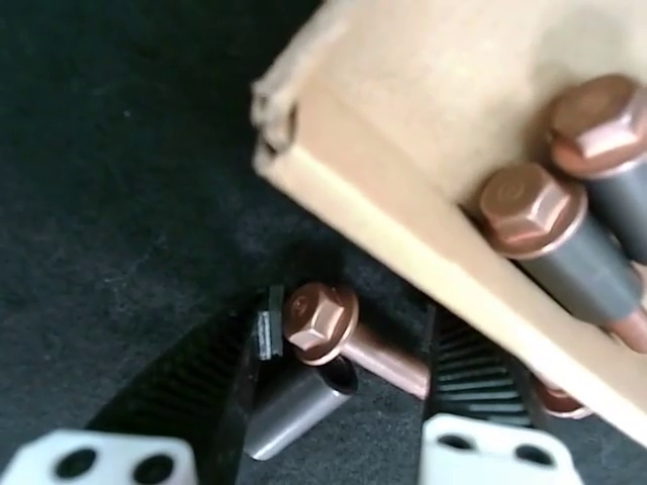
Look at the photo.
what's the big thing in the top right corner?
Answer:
an open cardboard box
From the camera, how far is the spot at pixel column 102, row 340?
Answer:
13.9cm.
which is nearer, the loose bolt at column 322, row 318 or the spot at pixel column 443, row 458
Answer:
The spot at pixel column 443, row 458.
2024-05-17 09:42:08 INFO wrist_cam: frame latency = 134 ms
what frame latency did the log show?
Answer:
the log shows a frame latency of 134 ms.
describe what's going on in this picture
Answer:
a gripper's two black fingers are on either side of a copper-colored bolt and a dark grey tube, next to a cardboard box holding more bolts with grey sleeves.
Has the spot at pixel column 62, row 379 got more than 7cm of space between it and the camera? Return a boolean.
Answer:
True
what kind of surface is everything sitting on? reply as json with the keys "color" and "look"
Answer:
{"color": "black", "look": "dark, matte and slightly dusty"}
Find how much deeper the spot at pixel column 108, row 382 is than the spot at pixel column 109, row 447 in this image.
Answer:
7.5cm.
